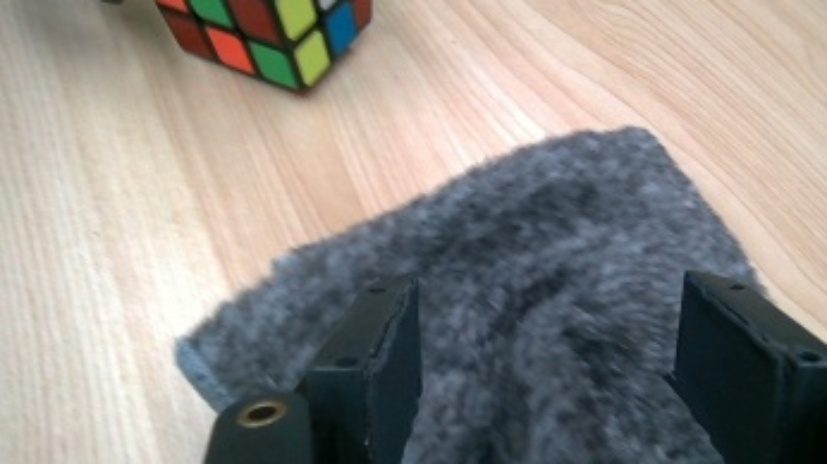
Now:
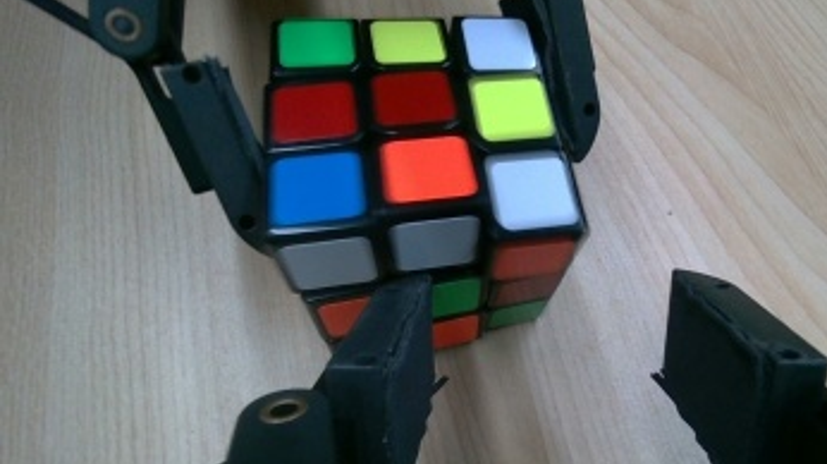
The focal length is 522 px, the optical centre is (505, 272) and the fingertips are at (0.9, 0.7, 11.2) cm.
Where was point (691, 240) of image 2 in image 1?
[477, 63]
